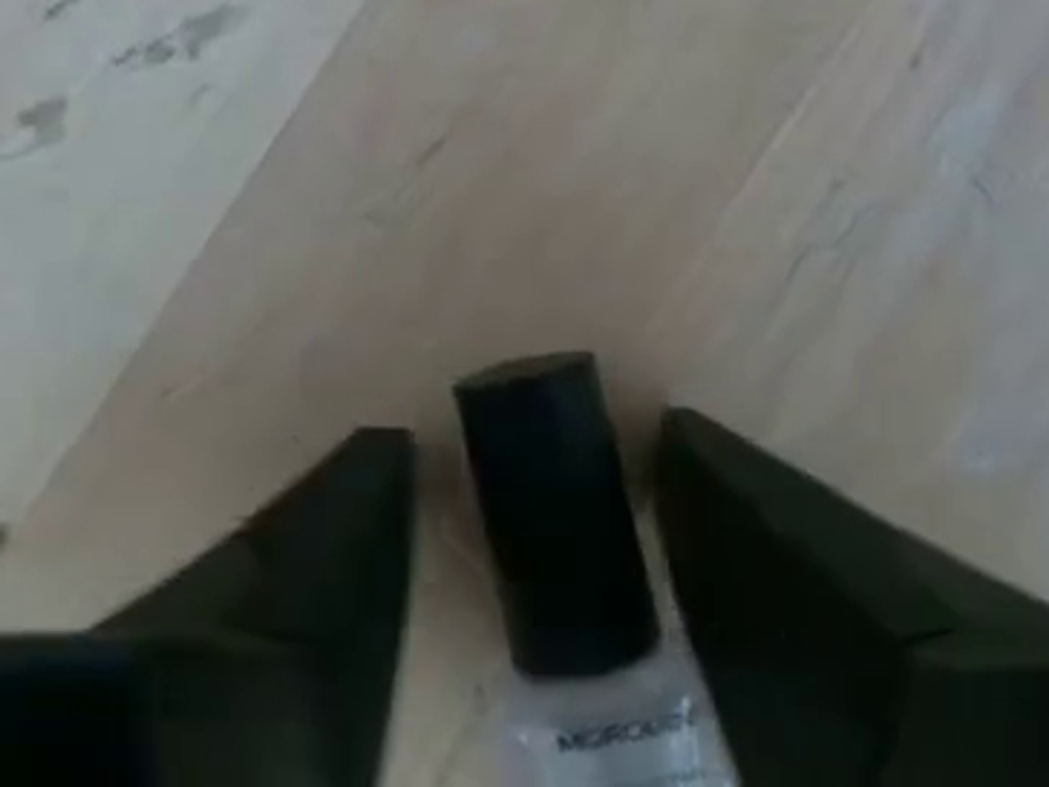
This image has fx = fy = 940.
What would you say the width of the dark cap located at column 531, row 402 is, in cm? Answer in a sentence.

To fit around the dark cap located at column 531, row 402, the fingers should spread 1.4 cm.

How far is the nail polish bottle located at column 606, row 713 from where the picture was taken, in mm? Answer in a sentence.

The depth of the nail polish bottle located at column 606, row 713 is 103 mm.

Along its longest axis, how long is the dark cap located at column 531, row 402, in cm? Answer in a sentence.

The object referred to as the dark cap located at column 531, row 402 is roughly 3.2 cm long.

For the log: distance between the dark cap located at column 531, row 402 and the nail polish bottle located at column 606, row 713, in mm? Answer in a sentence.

distance from the dark cap located at column 531, row 402 to the nail polish bottle located at column 606, row 713 is roughly 39 mm

